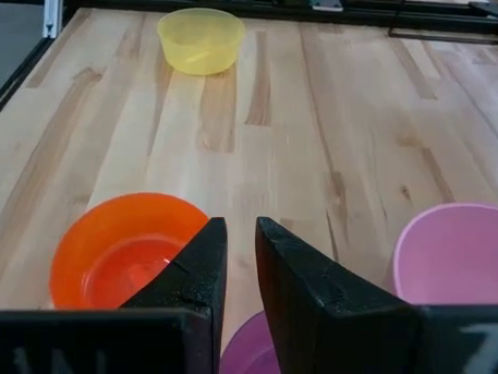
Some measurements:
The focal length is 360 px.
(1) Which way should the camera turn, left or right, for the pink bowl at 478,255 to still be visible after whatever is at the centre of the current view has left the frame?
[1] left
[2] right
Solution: 2
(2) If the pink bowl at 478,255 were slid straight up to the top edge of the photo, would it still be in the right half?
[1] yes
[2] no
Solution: 1
